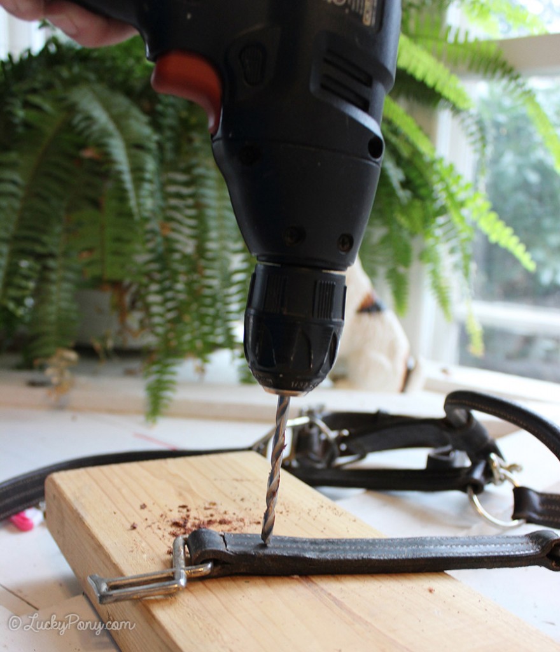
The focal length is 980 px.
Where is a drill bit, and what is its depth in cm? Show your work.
Pixel: (275, 468)
Endpoints: (266, 544), (284, 396)
Apparent size = √((284 − 266)² + (544 − 396)²) = 149 px
True size ≈ 6.7 cm
Distance = focal length × true size ÷ apparent size = 980 × 6.7 ÷ 149 = 44.1 cm
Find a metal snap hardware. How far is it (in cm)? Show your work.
Pixel: (497, 480)
Endpoints: (494, 524), (500, 457)
Apparent size = √((500 − 494)² + (524 − 457)²) = 67 px
True size ≈ 4.1 cm
Distance = focal length × true size ÷ apparent size = 980 × 4.1 ÷ 67 = 60.0 cm
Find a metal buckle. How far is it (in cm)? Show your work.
Pixel: (150, 579)
Endpoints: (95, 595), (211, 563)
Apparent size = √((211 − 95)² + (595 − 563)²) = 120 px
True size ≈ 5.2 cm
Distance = focal length × true size ÷ apparent size = 980 × 5.2 ÷ 120 = 42.5 cm
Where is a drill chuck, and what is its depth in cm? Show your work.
Pixel: (293, 326)
Endpoints: (283, 394), (301, 267)
Apparent size = √((301 − 283)² + (394 − 267)²) = 128 px
True size ≈ 5.5 cm
Distance = focal length × true size ÷ apparent size = 980 × 5.5 ÷ 128 = 42.1 cm
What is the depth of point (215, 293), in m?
0.821
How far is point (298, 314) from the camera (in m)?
0.419
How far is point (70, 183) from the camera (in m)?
0.792
